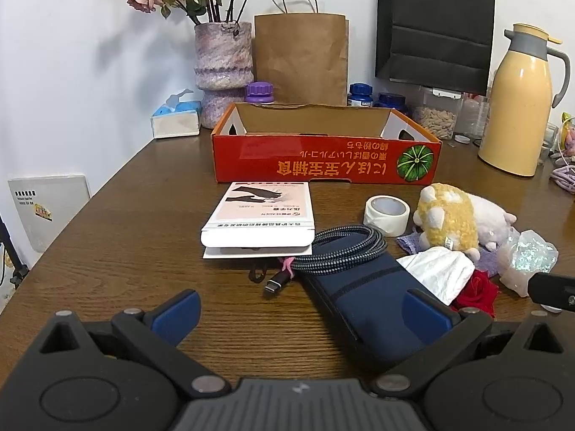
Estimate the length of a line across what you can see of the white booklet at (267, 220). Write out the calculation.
True size ≈ 9.5 cm
Edge pixels: (208, 220), (313, 220)
Apparent size = 313 − 208 = 105 px
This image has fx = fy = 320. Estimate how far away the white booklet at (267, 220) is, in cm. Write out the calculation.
Distance = focal length × true size ÷ apparent size = 320 × 9.5 ÷ 105 = 29.0 cm
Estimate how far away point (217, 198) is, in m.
0.398
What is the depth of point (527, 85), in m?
0.454
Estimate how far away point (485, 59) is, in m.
0.579
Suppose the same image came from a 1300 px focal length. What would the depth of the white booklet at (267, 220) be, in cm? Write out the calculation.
Distance = focal length × true size ÷ apparent size = 1300 × 9.5 ÷ 105 = 117.6 cm
